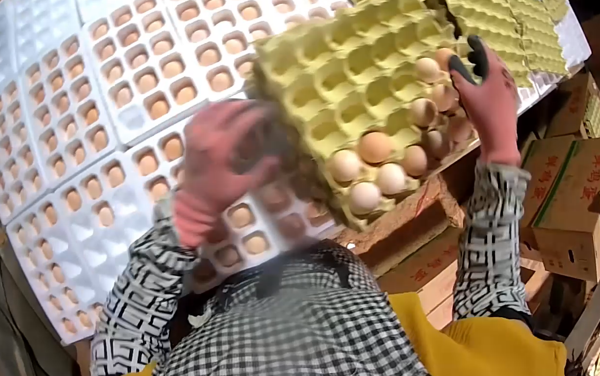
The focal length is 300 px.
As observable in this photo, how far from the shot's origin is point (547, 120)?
143.1 centimetres

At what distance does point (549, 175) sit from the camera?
1056mm

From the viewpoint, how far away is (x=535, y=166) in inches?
47.08

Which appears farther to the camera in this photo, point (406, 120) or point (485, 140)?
point (406, 120)

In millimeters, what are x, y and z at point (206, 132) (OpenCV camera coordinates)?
(-88, -51, 269)

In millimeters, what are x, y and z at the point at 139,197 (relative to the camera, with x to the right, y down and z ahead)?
(-288, 21, 485)

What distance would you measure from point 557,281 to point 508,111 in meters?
2.570

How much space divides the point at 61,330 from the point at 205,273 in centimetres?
39.3

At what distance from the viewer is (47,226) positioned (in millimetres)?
441

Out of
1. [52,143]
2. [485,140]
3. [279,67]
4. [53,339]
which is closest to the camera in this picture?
[485,140]

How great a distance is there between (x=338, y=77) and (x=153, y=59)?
0.346 m

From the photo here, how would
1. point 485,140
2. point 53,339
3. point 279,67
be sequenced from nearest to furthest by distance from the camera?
1. point 485,140
2. point 279,67
3. point 53,339

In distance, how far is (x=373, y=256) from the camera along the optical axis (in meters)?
1.441

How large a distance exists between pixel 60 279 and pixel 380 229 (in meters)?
1.358

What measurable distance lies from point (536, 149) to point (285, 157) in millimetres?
1559

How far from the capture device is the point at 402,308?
10.33 inches

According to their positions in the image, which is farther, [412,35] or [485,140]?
[412,35]

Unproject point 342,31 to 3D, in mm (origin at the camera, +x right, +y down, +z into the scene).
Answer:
(61, -216, 373)

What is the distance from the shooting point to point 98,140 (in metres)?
0.462

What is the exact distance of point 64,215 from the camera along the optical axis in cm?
44.3

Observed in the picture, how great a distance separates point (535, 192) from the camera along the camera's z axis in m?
1.090

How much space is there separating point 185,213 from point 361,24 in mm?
343

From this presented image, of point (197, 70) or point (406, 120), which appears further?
point (197, 70)
